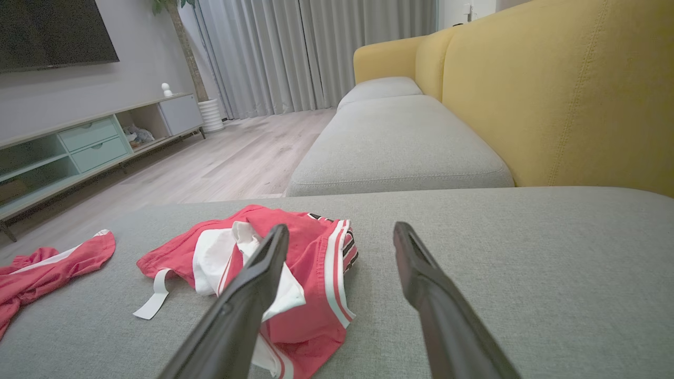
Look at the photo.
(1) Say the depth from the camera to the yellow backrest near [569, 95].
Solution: I'd estimate 45.3 cm.
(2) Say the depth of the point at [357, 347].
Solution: I'd estimate 22.1 cm.
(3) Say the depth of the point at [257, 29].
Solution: I'd estimate 329.8 cm.
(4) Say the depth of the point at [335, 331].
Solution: I'd estimate 21.9 cm.
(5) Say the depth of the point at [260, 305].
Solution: I'd estimate 7.9 cm.
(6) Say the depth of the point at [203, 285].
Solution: I'd estimate 28.2 cm.
